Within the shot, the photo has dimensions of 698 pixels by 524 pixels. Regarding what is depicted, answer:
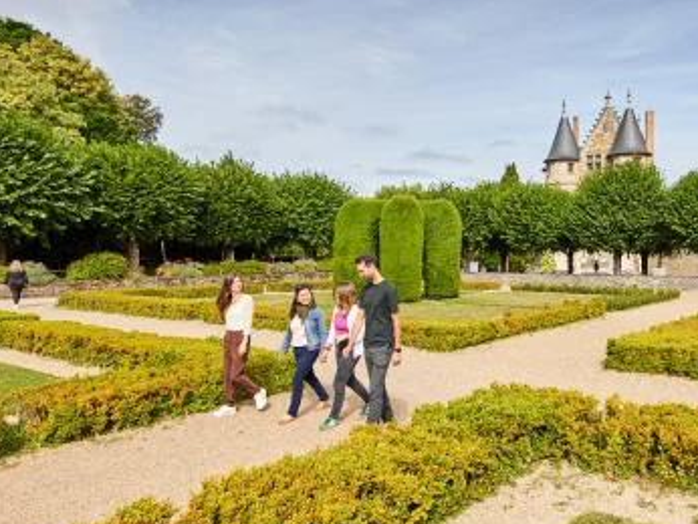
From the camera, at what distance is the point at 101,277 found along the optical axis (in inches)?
1177

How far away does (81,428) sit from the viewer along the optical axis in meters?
8.31

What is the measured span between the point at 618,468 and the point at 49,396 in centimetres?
646

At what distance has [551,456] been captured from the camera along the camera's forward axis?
6965 millimetres

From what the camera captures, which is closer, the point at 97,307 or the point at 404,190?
the point at 97,307

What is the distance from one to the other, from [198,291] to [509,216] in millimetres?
20437

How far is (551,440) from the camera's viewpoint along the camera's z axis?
696 cm

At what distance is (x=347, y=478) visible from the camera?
524 cm

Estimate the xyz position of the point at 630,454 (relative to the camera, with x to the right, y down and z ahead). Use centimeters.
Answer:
(281, 191, 634)

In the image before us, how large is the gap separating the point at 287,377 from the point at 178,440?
88.4 inches

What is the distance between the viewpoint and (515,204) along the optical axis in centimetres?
3855

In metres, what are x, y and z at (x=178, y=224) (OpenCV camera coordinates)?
(-8.69, -2.10, 35.75)

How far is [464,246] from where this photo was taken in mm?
43376

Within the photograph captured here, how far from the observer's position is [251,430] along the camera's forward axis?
8275 millimetres

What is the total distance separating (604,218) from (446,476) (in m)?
31.5

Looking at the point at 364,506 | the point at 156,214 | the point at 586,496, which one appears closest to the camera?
the point at 364,506

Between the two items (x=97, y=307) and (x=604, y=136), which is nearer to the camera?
(x=97, y=307)

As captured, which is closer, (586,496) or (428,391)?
(586,496)

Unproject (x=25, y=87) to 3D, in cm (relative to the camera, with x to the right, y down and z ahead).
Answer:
(-1835, -1025, 3974)

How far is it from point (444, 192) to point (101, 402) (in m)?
36.0

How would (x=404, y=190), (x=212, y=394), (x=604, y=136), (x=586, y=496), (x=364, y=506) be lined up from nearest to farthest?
(x=364, y=506), (x=586, y=496), (x=212, y=394), (x=404, y=190), (x=604, y=136)

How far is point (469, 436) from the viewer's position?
635 centimetres

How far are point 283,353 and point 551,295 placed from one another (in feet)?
64.9
